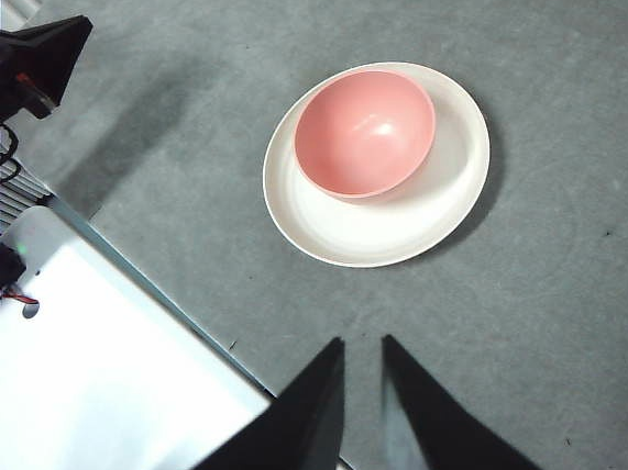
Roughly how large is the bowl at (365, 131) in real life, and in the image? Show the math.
Physical span ≈ 12.2 cm
Edges: (303, 174), (426, 92)
Span in pixels = √((426 − 303)² + (174 − 92)²) = 148 px
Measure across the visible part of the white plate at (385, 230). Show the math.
Physical span ≈ 20.5 cm
Edges: (264, 164), (487, 164)
Span in pixels = 487 − 264 = 223 px
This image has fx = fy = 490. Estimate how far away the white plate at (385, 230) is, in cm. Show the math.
Depth = focal length × physical span / span in pixels = 490 × 20.5 / 223 = 45.0 cm
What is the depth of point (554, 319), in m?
0.369
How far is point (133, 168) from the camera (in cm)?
53.0
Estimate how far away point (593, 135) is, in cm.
41.3
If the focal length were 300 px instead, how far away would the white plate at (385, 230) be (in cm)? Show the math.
Depth = focal length × physical span / span in pixels = 300 × 20.5 / 223 = 27.6 cm
